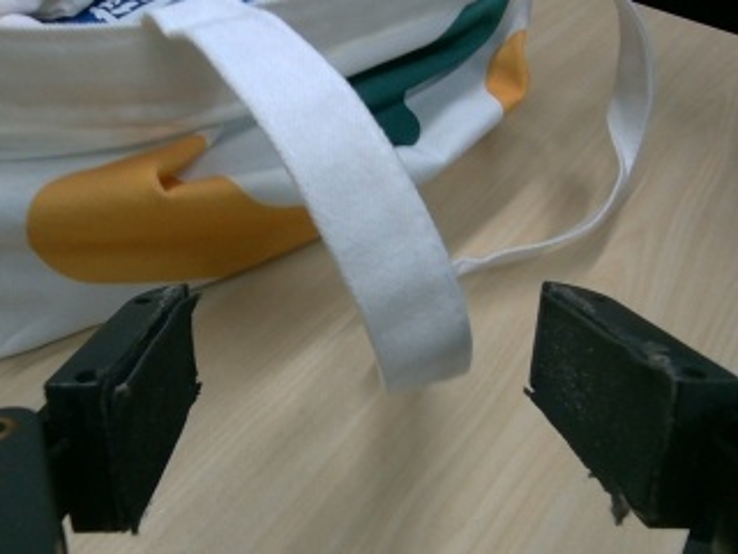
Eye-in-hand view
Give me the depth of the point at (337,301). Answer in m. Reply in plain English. The point at (337,301) appears at a camera distance of 0.224 metres.
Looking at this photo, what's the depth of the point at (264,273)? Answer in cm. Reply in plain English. The point at (264,273) has a depth from the camera of 22.8 centimetres.
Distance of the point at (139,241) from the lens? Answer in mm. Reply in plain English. Relative to the camera, the point at (139,241) sits at a depth of 167 millimetres.
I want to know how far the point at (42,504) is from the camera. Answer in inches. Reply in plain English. The distance between the lens and the point at (42,504) is 1.9 inches.
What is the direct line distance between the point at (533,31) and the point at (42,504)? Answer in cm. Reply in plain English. The distance separating the point at (533,31) and the point at (42,504) is roughly 47.9 centimetres.
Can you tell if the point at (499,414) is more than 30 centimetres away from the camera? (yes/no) No.
